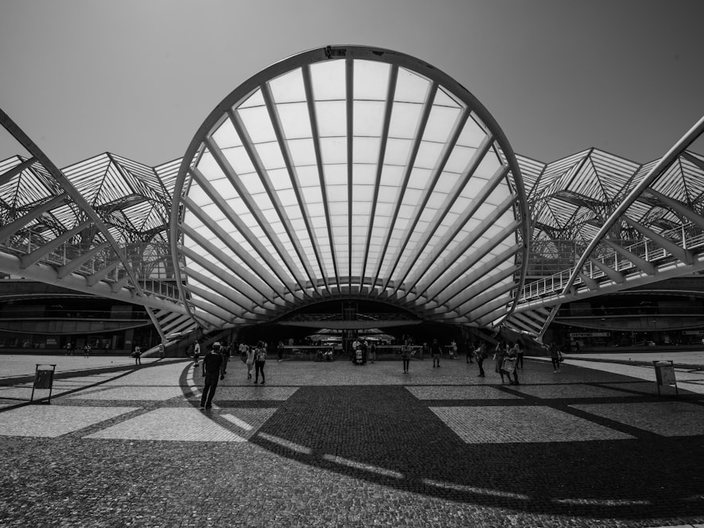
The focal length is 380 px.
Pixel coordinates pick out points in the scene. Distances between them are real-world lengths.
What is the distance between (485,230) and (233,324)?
75.7 ft

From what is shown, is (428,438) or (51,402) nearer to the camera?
(428,438)

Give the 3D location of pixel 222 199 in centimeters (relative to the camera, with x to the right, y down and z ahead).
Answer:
(-544, -272, 1590)

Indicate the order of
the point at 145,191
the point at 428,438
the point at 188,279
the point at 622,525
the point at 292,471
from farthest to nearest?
1. the point at 145,191
2. the point at 188,279
3. the point at 428,438
4. the point at 292,471
5. the point at 622,525

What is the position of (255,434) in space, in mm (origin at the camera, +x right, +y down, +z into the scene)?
(-1854, 3271, 7293)

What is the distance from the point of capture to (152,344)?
4884cm

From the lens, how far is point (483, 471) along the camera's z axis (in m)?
5.40

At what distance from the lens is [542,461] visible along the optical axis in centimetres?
582

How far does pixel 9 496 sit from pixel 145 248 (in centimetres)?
4478

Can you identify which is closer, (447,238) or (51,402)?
(51,402)

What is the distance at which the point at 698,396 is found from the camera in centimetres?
1142

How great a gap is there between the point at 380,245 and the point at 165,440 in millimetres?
17162

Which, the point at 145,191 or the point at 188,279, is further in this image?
the point at 145,191

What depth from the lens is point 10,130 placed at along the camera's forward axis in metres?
10.7

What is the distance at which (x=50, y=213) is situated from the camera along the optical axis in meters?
39.9

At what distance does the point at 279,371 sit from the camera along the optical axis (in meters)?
20.5

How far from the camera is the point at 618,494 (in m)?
4.61

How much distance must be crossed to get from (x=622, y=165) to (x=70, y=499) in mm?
45805

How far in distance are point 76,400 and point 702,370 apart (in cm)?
2657

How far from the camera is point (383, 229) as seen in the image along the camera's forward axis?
66.1 feet

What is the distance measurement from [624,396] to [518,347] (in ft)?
27.5

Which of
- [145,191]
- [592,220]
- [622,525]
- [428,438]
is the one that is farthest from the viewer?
[592,220]

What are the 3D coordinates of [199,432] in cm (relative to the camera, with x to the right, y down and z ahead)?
(-297, 328, 741)
